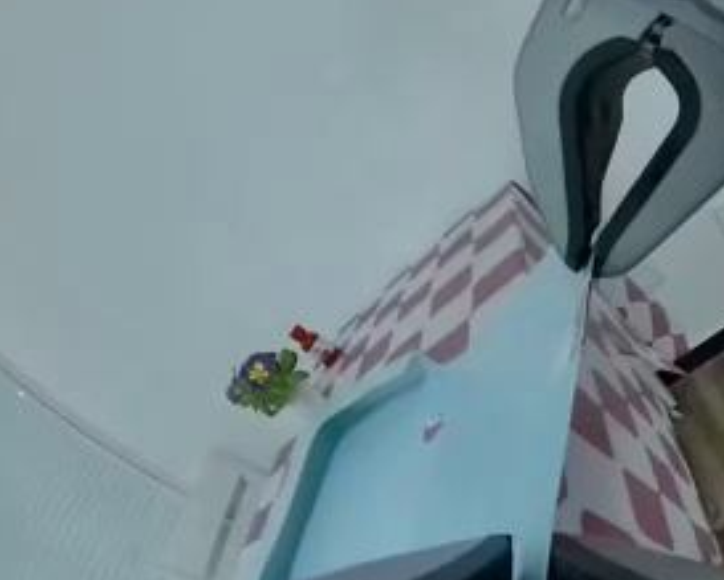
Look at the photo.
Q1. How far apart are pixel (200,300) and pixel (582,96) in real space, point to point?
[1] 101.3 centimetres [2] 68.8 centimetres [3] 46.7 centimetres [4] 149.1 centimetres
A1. 1

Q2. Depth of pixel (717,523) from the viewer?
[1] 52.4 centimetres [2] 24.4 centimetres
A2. 1

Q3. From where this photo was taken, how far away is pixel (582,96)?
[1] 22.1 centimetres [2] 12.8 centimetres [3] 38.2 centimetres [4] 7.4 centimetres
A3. 2

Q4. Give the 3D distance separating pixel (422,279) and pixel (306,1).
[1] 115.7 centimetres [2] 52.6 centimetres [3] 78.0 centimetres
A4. 2

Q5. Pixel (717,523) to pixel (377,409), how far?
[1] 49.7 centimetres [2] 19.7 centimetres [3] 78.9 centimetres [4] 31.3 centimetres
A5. 3

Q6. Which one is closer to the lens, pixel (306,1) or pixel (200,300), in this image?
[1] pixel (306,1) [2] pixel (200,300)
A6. 1

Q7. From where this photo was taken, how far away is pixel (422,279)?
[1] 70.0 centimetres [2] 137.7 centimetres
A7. 1

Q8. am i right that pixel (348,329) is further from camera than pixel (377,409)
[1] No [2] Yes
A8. 2

